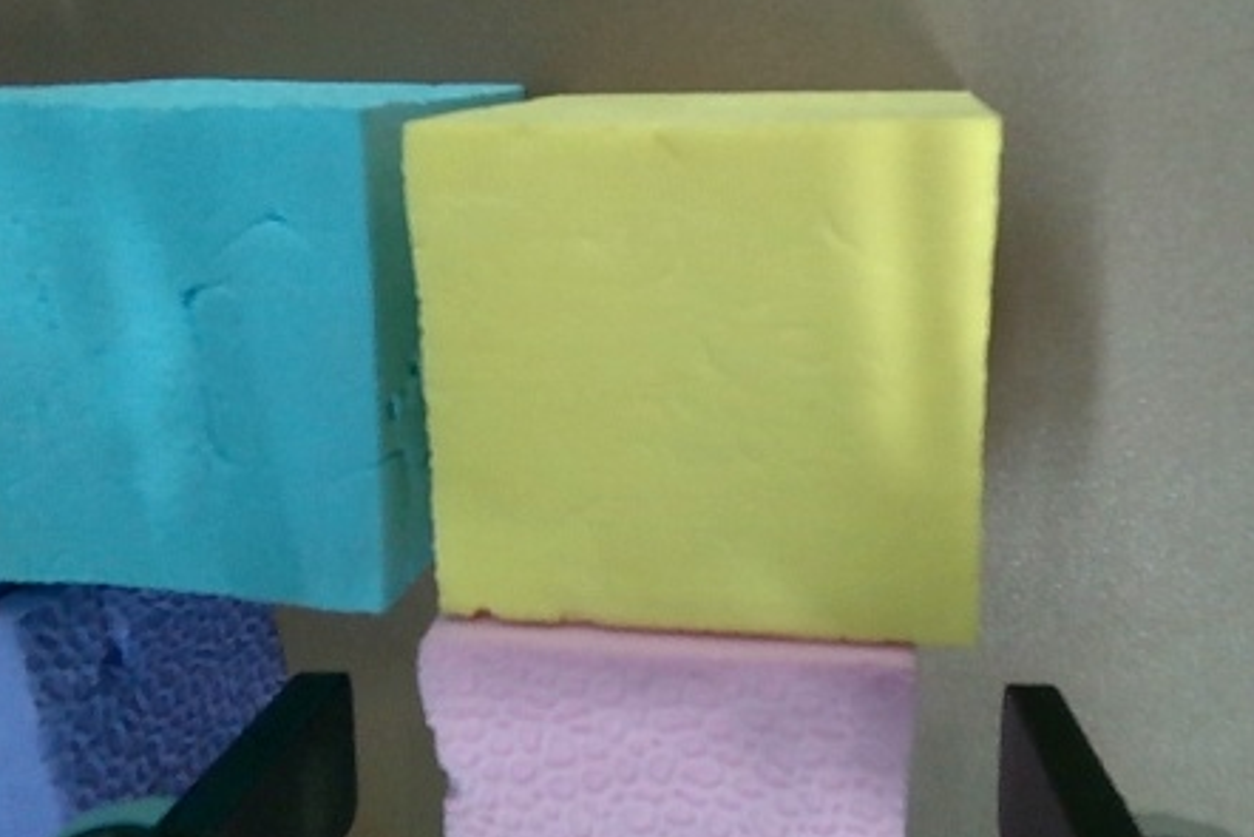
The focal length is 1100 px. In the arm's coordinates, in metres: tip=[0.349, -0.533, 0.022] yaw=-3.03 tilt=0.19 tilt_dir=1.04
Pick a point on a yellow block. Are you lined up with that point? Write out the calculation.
Yellow block: pixel (699, 373)
Going straight down, the gripper lands at: (680, 740)
Gap right in the image ~ 0.009 m
Gap up in the image ~ 0.066 m
Image right, in the arm's axes = (cos(yaw), sin(yaw)) = (cos(-3.03), sin(-3.03)) = (-0.994, -0.111)
Image up, in the arm's axes = (-sin(yaw), cos(yaw)) = (0.111, -0.994)
Move = gap right * image right + gap up * image up = 0.009 * (-0.994, -0.111) + 0.066 * (0.111, -0.994) = (-0.002, -0.067) m
Target = tip + move = (0.349, -0.533) + (-0.002, -0.067) = (0.347, -0.600) m
Length of the move = sqrt((-0.002)**2 + (-0.067)**2) = 0.067 m
Lined up (within 0.02 m)? 0.067 >= 0.02, so no
